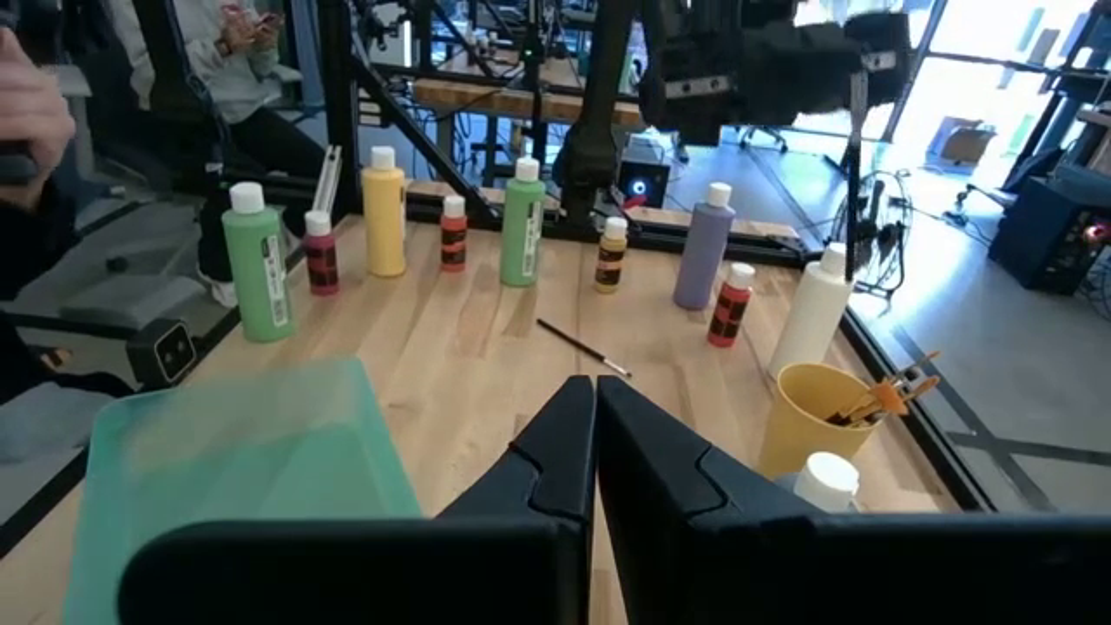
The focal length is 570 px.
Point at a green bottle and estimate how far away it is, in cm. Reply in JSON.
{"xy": [252, 224], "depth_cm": 53.2}
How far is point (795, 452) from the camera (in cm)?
44.3
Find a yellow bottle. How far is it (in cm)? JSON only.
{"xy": [384, 179], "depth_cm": 66.5}
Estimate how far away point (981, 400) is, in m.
2.04
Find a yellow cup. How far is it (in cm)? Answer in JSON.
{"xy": [820, 389], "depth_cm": 47.7}
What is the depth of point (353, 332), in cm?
62.5
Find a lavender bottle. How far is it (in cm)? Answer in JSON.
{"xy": [707, 235], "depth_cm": 69.3}
